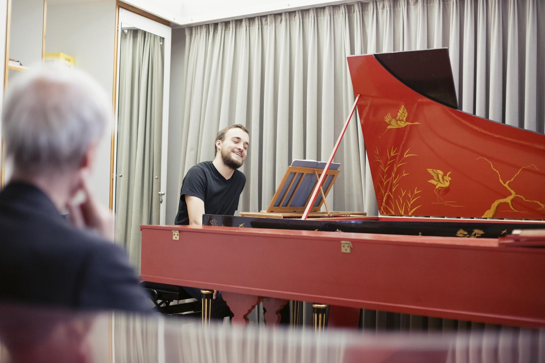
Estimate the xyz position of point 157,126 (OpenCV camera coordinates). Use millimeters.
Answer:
(-936, -449, 3973)

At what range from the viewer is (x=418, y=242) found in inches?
58.9

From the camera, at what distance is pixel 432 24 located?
323 centimetres

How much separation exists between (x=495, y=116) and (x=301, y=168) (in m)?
1.37

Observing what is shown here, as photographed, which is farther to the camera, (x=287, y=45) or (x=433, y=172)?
(x=287, y=45)

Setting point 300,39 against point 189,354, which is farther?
point 300,39

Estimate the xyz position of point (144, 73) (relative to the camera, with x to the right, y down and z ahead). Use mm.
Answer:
(-1004, -853, 3824)

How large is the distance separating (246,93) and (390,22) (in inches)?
46.9

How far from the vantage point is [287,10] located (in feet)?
11.9

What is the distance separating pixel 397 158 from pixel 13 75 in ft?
7.55

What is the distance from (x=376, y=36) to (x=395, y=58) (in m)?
1.42

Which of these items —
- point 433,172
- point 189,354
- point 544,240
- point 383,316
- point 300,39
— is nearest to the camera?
point 189,354

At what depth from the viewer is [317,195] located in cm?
225

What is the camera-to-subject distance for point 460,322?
2250 mm

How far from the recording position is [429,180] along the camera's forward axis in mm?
2172

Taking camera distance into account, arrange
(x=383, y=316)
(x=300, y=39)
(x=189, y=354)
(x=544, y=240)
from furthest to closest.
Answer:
1. (x=300, y=39)
2. (x=383, y=316)
3. (x=544, y=240)
4. (x=189, y=354)

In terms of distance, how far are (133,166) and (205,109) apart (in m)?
0.74

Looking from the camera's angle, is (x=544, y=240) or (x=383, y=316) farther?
(x=383, y=316)

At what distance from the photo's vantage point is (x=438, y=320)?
2.62m

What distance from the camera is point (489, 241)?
1.55 m

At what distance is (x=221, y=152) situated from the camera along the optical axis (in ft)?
9.86

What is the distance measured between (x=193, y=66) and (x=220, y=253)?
101 inches

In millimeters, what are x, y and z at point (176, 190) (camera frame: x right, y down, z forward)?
(-831, 77, 4207)
